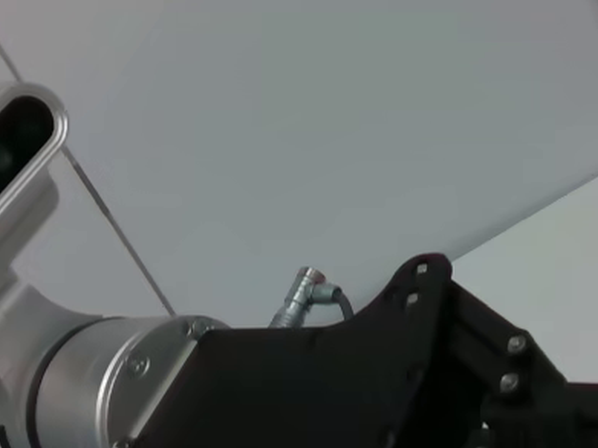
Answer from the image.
| estimated depth of pixel (x=144, y=20) | 65.7 cm |
| 3D dist pixel (x=326, y=170) to pixel (x=37, y=25) | 23.3 cm |
| closest to lens, pixel (x=37, y=25) or pixel (x=448, y=240) | pixel (x=37, y=25) |
| pixel (x=522, y=120) camera distance | 74.9 cm |
| viewer distance to pixel (x=533, y=259) | 68.9 cm |
| pixel (x=326, y=170) depth | 72.4 cm |
